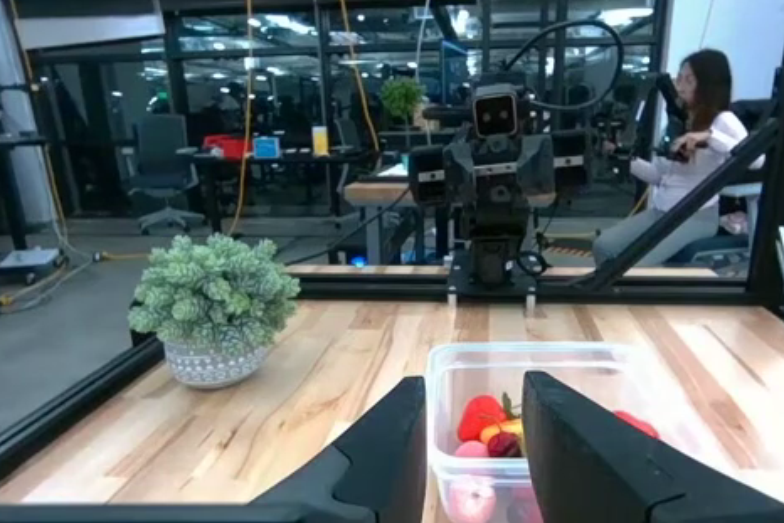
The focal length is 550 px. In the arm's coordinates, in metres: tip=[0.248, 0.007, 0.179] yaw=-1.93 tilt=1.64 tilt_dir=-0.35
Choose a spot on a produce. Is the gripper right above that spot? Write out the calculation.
Produce: at (485, 412)
Going straight down, the gripper lands: below the picture
Error right in the picture ≈ 0.036 m
Error up in the picture ≈ 0.272 m
Picture right, in the arm's axes = (cos(yaw), sin(yaw)) = (cos(-1.93), sin(-1.93)) = (-0.352, -0.936)
Picture up, in the arm's axes = (-sin(yaw), cos(yaw)) = (0.936, -0.352)
Move = error right × picture right + error up × picture up = 0.036 × (-0.352, -0.936) + 0.272 × (0.936, -0.352) = (0.242, -0.129) m
Target = tip + move = (0.248, 0.007) + (0.242, -0.129) = (0.490, -0.122) m
Distance to move = √(0.242² + (-0.129)²) = 0.274 m
Lined up (within 0.02 m)? 0.274 ≥ 0.02, so no
